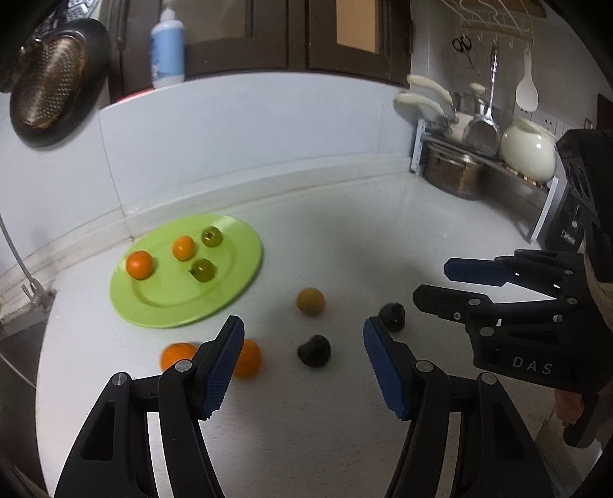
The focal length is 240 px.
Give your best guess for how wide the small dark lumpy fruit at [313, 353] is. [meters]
0.027 m.
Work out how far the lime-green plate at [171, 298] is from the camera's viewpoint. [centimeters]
24.1 cm.
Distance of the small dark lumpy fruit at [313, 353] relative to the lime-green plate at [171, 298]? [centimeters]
17.6 cm.
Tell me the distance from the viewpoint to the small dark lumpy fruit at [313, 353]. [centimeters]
17.9 cm.
